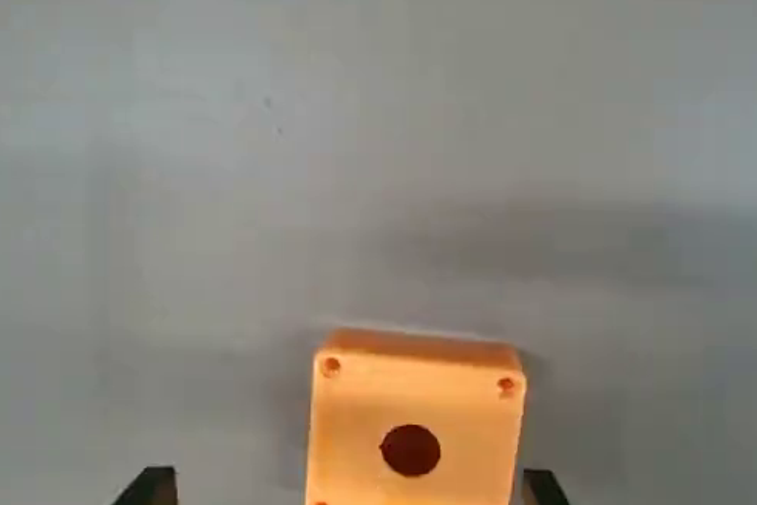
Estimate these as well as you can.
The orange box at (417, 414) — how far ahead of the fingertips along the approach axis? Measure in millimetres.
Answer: ~64 mm
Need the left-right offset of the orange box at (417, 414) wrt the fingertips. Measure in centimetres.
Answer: right by 1.9 cm
